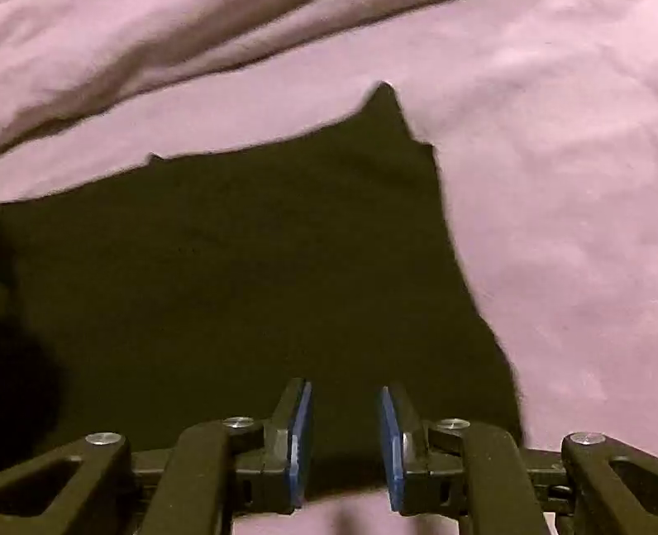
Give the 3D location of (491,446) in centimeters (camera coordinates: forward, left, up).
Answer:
(9.0, -2.5, -2.8)

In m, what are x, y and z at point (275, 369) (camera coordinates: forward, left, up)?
(0.215, 0.019, -0.036)

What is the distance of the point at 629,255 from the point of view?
0.238 m

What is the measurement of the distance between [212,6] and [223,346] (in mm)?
432

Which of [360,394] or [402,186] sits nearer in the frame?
[360,394]

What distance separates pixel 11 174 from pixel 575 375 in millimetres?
529

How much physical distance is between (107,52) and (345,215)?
40.1 centimetres

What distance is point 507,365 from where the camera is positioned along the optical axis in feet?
0.683

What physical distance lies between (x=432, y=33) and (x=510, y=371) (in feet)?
1.253

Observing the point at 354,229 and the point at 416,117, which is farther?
the point at 416,117

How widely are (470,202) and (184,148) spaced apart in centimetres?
24.2

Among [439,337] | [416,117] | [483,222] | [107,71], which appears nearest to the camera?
[439,337]

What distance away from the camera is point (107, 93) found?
57.8cm

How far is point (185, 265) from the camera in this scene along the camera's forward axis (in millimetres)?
296

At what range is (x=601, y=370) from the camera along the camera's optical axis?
19.9 cm

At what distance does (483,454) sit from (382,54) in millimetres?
456

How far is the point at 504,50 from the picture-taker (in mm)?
405

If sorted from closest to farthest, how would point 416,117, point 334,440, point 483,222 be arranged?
point 334,440, point 483,222, point 416,117

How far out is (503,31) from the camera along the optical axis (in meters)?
0.441

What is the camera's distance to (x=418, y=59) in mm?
455

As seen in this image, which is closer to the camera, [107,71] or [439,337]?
[439,337]

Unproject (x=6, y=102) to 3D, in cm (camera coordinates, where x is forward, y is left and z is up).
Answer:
(59.1, 35.4, 17.7)

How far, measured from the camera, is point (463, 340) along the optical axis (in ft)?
0.714
